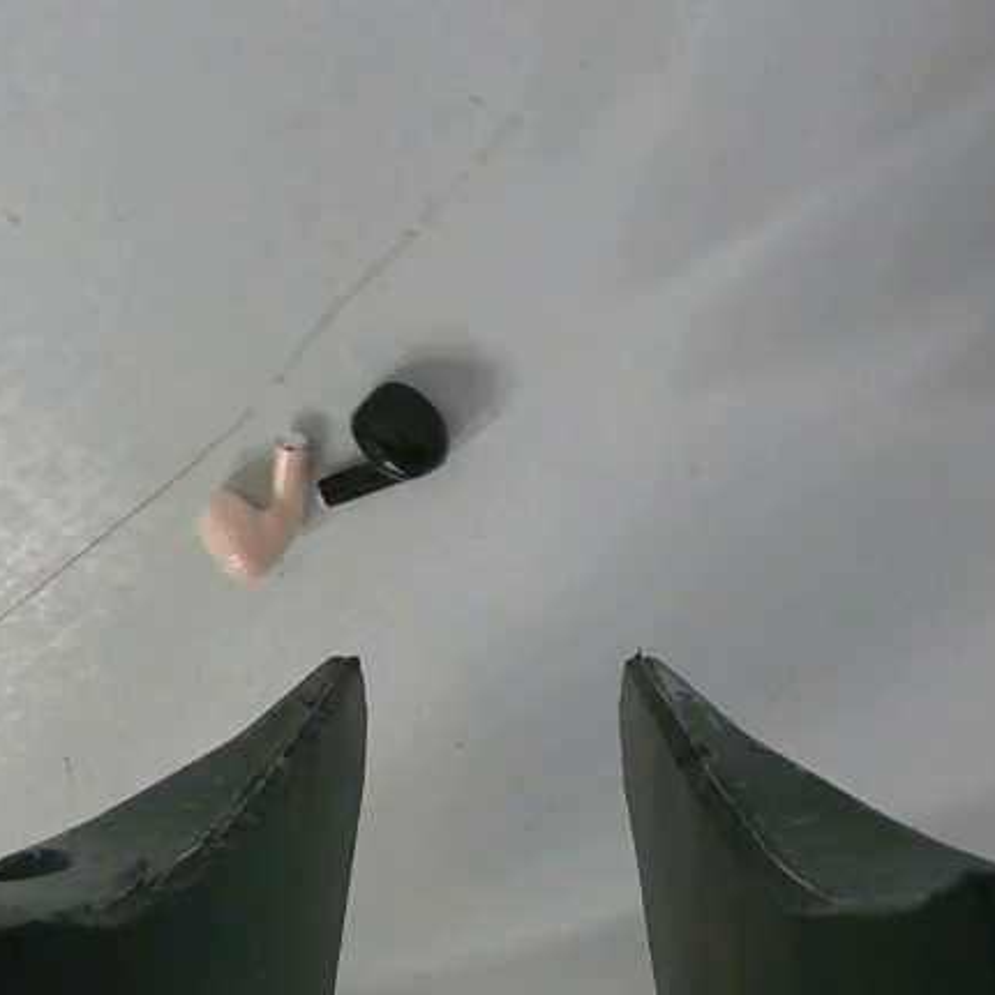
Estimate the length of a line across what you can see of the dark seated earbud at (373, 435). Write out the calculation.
True size ≈ 1.6 cm
Endpoints: (362, 404), (392, 486)
Apparent size = sqrt((392 - 362)^2 + (486 - 404)^2) = 87 px
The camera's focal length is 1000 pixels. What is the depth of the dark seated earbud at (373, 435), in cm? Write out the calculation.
Distance from the camera = focal length * true size / apparent size = 1000 * 1.6 / 87 = 18.4 cm
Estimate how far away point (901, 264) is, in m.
0.160
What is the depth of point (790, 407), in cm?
17.6
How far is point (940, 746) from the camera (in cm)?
22.3
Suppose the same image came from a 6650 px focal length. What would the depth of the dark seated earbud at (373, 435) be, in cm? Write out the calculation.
Distance from the camera = focal length * true size / apparent size = 6650 * 1.6 / 87 = 122.3 cm
